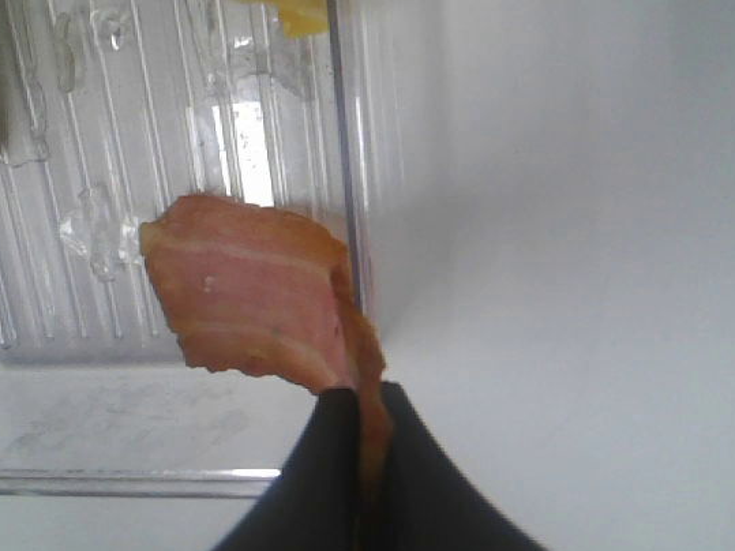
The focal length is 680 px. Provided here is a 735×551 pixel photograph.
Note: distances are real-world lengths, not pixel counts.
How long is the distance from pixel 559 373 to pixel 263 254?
0.086 m

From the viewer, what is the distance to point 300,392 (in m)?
0.199

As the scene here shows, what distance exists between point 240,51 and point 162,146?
0.110 ft

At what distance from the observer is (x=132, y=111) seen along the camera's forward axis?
17.9 cm

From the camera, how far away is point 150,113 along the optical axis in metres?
0.179

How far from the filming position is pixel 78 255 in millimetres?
194

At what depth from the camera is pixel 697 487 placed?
7.57 inches

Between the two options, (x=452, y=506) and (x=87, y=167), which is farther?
(x=87, y=167)

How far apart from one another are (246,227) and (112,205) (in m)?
0.041

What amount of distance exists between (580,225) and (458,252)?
31 millimetres

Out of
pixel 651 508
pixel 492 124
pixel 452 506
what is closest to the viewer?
pixel 452 506

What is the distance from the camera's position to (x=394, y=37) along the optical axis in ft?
0.541

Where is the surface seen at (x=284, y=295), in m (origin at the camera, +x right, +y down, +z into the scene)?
(-0.022, 0.005, 0.178)

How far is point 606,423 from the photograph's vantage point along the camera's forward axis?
0.623 ft

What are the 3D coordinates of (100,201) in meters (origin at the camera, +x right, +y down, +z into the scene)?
(-0.074, -0.021, 0.188)

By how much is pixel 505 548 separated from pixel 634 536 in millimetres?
149

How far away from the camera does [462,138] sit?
0.560 feet

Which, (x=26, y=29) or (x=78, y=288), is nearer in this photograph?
(x=26, y=29)

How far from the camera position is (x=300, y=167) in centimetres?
17.8

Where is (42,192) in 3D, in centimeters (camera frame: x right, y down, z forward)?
(-9.1, -2.3, 18.9)

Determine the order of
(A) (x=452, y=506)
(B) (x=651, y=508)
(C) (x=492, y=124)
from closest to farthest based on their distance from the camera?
(A) (x=452, y=506)
(C) (x=492, y=124)
(B) (x=651, y=508)

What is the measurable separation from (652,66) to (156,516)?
192 mm

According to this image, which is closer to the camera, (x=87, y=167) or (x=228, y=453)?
(x=87, y=167)
